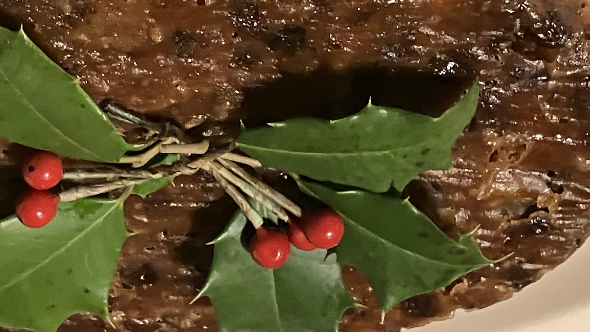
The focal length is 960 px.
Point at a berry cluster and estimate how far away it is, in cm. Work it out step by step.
Location: (296, 237)
Endpoints: (252, 253), (342, 220)
Size in pixels = √((342 − 252)² + (253 − 220)²) = 96 px
Real size ≈ 2.0 cm
Depth = focal length × real size / size in pixels = 960 × 2.0 / 96 = 20.0 cm
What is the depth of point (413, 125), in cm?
18.6
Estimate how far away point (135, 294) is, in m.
0.227
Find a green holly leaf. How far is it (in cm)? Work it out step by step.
Location: (362, 145)
Endpoints: (245, 152), (459, 134)
Size in pixels = √((459 − 245)² + (152 − 134)²) = 215 px
Real size ≈ 4.3 cm
Depth = focal length × real size / size in pixels = 960 × 4.3 / 215 = 19.2 cm
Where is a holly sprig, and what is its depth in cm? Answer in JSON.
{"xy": [247, 247], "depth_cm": 21.2}
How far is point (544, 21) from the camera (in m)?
0.191
